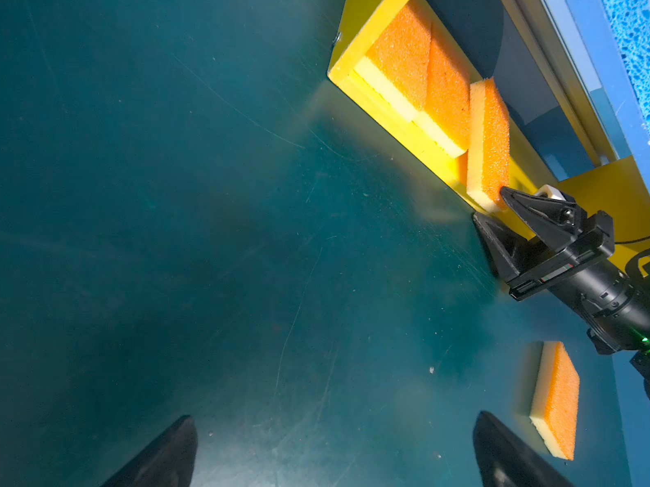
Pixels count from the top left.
If an ultrasonic sensor beside the lens pinged both, which echo would return first: the blue sponge located at (628, 12) or the orange sponge located at (443, 120)? The blue sponge.
If this shot were displayed unmirrored, unlike a selfie preview, is the blue sponge located at (628, 12) on the right or left of the orange sponge located at (443, 120)? Right.
For someone standing behind the camera and looking the same way, is the orange sponge located at (443, 120) to their left or right? Right.
Where, left or right, would the blue sponge located at (628, 12) be in a left-right mirrored copy of the picture? Left.
Trimming the image upward from its lower edge, which of the orange sponge located at (443, 120) or the blue sponge located at (628, 12) is the last to be trimmed off? The blue sponge.
